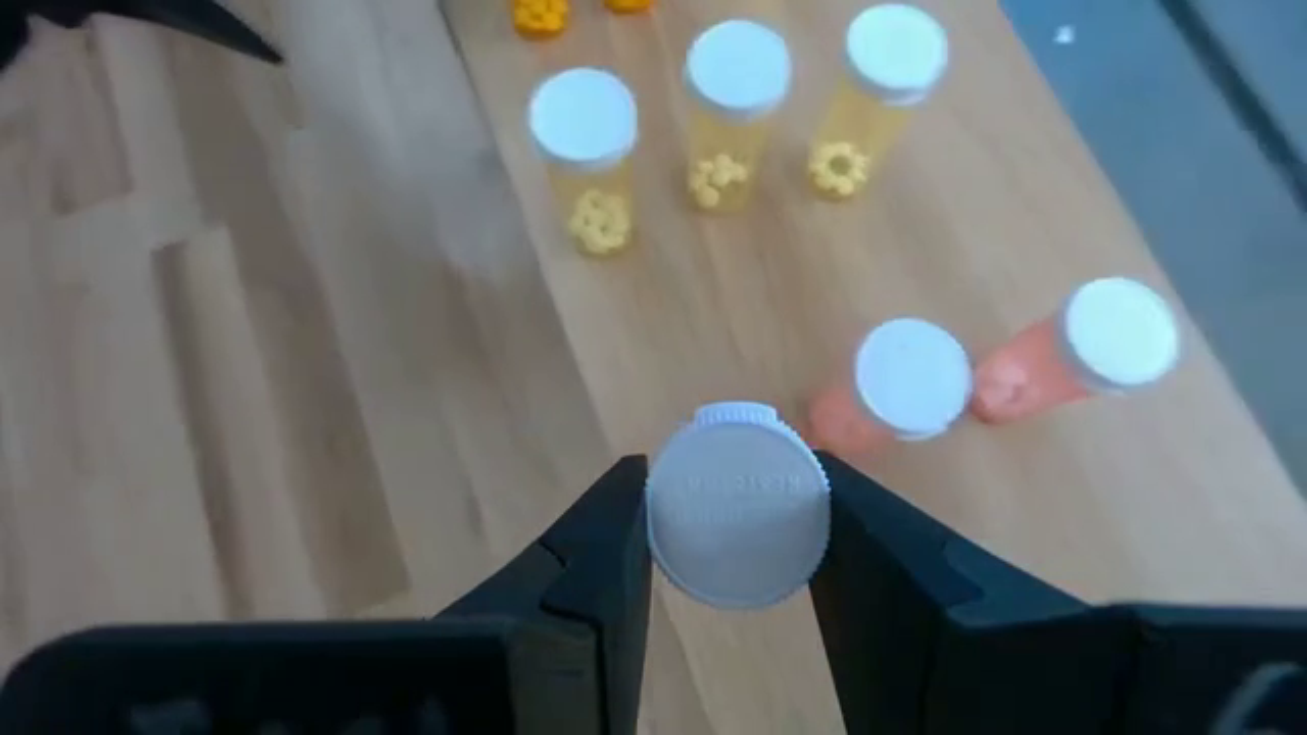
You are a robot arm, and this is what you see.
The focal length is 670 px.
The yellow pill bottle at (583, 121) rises 63 mm from the table.
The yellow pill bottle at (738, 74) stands 63 mm high.
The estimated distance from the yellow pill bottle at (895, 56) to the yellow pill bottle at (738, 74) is 42 mm.
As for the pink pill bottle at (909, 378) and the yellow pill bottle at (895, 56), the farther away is the yellow pill bottle.
